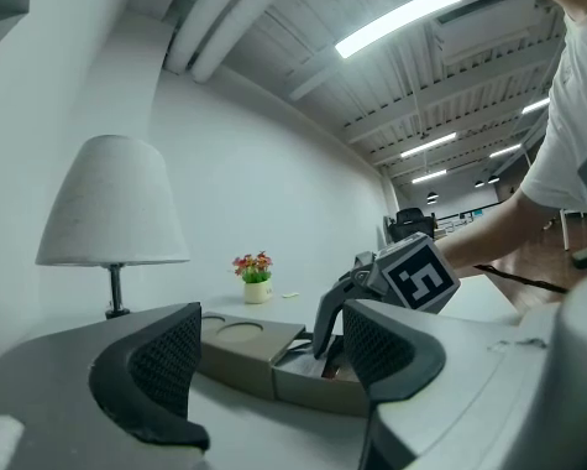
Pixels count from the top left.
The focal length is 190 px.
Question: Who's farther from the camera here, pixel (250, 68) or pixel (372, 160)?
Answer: pixel (372, 160)

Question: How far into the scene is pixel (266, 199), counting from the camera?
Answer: 1.61 m

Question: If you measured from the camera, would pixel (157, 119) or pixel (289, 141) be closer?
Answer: pixel (157, 119)

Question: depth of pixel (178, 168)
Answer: 1.01 m

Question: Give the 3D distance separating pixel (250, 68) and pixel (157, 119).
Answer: 1.30 m

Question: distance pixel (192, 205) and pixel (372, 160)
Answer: 4.63 m

